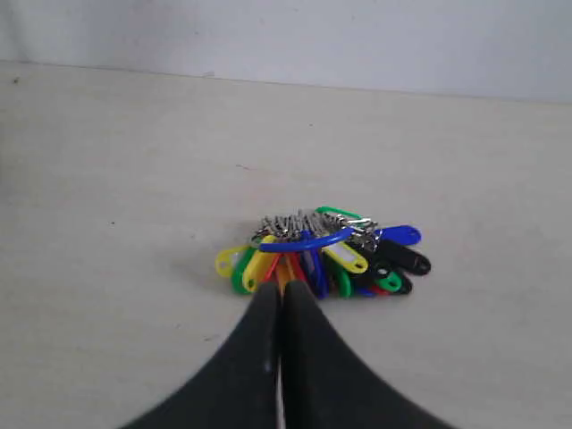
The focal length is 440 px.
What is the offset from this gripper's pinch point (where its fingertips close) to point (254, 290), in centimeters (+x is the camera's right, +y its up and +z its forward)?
(-2.4, -4.2, 22.7)

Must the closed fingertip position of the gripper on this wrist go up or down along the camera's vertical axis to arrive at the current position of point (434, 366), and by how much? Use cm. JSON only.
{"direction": "down", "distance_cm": 8.5}

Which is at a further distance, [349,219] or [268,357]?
[349,219]

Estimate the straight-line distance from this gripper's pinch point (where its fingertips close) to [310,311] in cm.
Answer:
2.5

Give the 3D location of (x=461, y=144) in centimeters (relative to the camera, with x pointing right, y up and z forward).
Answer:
(21.7, 6.4, 54.5)

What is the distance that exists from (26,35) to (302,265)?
63.4 centimetres

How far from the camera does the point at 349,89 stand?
2.206 feet

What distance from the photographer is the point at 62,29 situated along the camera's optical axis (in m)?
0.692

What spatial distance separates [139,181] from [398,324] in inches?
11.64

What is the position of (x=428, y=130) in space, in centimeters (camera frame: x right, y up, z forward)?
(18.5, 8.5, 57.0)

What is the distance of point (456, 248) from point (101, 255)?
31.0 centimetres

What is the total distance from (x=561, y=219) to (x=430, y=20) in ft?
1.042

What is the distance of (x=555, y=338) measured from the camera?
326 mm

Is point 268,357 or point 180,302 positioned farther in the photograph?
point 180,302

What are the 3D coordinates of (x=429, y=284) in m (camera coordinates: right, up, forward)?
(0.118, -0.072, 0.362)

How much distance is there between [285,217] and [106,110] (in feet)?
1.091

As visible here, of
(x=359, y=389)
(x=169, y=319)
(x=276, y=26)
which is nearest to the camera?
(x=359, y=389)

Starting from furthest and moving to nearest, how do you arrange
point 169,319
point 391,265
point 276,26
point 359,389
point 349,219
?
point 276,26, point 349,219, point 391,265, point 169,319, point 359,389

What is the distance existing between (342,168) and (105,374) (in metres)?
0.310

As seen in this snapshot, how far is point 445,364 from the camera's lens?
0.306 metres

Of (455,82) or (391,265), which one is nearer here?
(391,265)

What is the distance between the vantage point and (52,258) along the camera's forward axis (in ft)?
1.230

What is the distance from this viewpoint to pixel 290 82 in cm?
68.5

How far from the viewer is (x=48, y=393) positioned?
0.925 feet

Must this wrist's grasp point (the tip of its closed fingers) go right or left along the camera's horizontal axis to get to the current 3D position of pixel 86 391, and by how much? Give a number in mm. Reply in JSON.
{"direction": "left", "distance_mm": 126}

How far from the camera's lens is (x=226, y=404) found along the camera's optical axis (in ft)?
0.210

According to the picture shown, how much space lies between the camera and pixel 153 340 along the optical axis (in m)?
0.314
